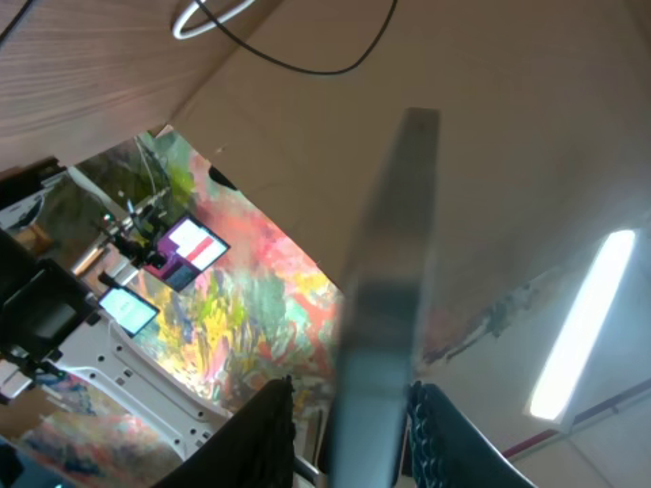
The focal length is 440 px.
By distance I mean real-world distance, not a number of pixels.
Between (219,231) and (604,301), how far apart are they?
6.683ft

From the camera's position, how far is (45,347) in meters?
0.450

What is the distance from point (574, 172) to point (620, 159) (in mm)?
85

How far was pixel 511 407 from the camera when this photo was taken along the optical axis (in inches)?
94.04

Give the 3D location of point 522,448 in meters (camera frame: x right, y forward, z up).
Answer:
(1.089, 2.327, -1.126)

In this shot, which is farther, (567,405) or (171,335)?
(171,335)

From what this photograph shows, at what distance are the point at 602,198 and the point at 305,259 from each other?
1978mm

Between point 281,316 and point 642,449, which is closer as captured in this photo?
point 642,449

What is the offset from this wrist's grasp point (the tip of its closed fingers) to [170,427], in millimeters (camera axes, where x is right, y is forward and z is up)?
(-166, 371, -156)

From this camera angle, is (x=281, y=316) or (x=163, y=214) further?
(x=281, y=316)

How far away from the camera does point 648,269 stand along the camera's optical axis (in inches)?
75.87

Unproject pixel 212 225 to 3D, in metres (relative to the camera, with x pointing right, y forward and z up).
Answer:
(-0.656, 2.635, 0.108)

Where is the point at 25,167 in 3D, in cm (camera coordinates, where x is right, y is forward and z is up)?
(-32.8, 50.5, 8.4)

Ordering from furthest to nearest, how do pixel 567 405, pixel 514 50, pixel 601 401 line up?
pixel 601 401 > pixel 567 405 > pixel 514 50

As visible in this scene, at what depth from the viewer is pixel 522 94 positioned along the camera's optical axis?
778mm

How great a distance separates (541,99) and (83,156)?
76.5cm

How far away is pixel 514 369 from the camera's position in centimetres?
234.6

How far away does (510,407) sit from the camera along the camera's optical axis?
239.1 cm

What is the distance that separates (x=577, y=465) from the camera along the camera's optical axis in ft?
7.253

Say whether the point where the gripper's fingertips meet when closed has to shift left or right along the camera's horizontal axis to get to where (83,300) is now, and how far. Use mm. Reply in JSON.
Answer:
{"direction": "left", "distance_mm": 252}

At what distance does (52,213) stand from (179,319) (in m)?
1.168

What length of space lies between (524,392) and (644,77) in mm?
2050

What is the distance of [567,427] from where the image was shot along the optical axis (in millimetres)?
2140

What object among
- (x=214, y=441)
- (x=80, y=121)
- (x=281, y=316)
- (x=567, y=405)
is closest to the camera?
(x=214, y=441)

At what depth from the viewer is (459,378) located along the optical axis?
7.970 feet

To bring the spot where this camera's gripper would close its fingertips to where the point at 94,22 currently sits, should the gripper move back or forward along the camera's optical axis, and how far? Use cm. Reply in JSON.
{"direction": "forward", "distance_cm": 25.5}

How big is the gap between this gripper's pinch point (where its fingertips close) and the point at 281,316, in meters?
2.843
